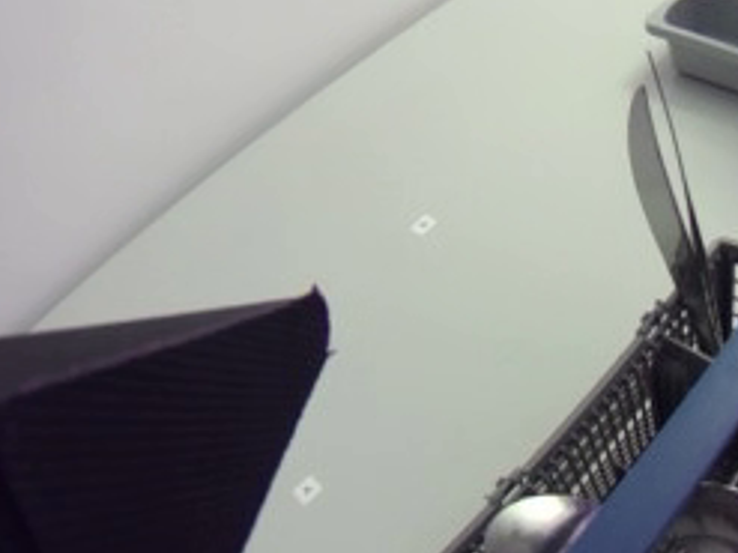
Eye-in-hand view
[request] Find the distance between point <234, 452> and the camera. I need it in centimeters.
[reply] About 8.4 centimeters.
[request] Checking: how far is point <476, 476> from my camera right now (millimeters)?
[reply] Depth: 402 millimeters.
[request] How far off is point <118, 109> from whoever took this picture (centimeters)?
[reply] The camera is 64.9 centimeters from point <118, 109>.
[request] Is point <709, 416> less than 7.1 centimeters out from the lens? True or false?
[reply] False
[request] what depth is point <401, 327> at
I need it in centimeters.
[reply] Depth: 49.6 centimeters.
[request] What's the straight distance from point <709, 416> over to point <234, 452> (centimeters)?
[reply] About 12.3 centimeters apart.
